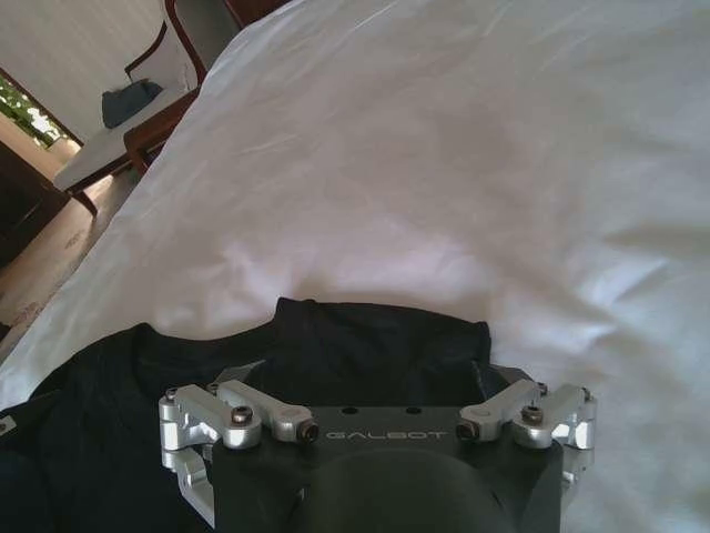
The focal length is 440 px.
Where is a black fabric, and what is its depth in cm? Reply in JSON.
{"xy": [124, 102], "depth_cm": 313.2}
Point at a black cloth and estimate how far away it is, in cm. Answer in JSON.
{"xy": [92, 472], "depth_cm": 31.1}
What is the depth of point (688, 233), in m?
0.205
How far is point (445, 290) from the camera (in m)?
0.263
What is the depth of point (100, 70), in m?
3.321
